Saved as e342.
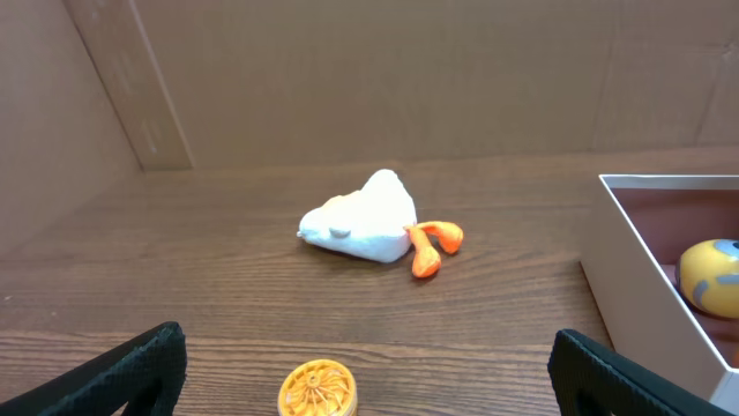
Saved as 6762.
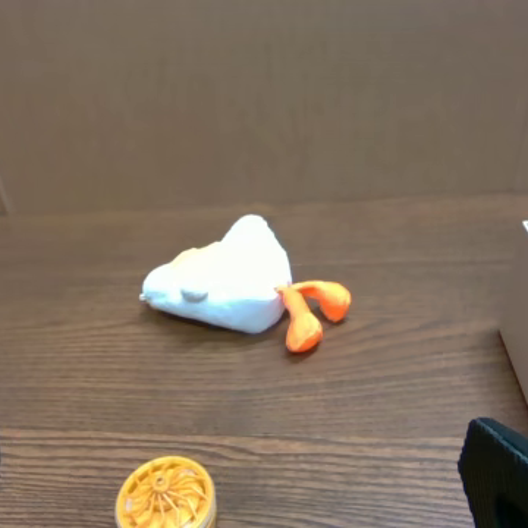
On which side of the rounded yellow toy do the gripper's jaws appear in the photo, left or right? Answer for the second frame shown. right
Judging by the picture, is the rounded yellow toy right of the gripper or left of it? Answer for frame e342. right
